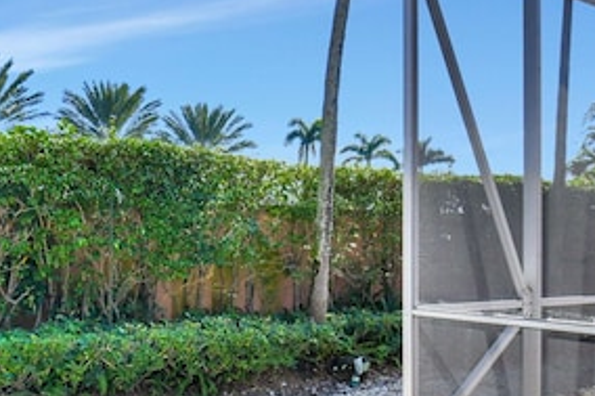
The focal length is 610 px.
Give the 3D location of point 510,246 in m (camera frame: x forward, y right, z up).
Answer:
(4.14, 1.27, -0.32)

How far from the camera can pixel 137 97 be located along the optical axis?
57.8ft

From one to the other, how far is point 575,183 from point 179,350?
121 inches

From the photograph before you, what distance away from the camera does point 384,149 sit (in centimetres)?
2742

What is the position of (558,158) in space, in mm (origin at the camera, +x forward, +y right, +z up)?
(4339, 1597, 225)

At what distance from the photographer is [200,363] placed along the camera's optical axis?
16.5 ft

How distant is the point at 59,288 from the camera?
5.56 meters

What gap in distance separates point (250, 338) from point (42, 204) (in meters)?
2.23

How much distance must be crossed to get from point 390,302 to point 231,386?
3.11m

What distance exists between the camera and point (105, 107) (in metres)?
17.2

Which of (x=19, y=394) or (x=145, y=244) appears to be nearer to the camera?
(x=19, y=394)

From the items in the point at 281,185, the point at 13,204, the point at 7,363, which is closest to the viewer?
the point at 7,363

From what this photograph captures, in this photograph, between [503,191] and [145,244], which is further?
[145,244]

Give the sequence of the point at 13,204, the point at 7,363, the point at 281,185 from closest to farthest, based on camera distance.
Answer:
the point at 7,363 → the point at 13,204 → the point at 281,185

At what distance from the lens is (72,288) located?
5.62 m

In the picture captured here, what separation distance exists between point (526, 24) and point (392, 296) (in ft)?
14.2

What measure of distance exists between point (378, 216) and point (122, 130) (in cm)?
1186

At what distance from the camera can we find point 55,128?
552cm

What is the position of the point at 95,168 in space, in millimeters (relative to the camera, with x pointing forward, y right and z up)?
(5639, -1933, 282)

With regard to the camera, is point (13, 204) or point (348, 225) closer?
point (13, 204)

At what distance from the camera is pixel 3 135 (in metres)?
5.18

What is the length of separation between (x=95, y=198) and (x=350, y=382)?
3036 millimetres

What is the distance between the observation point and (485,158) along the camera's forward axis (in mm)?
4189
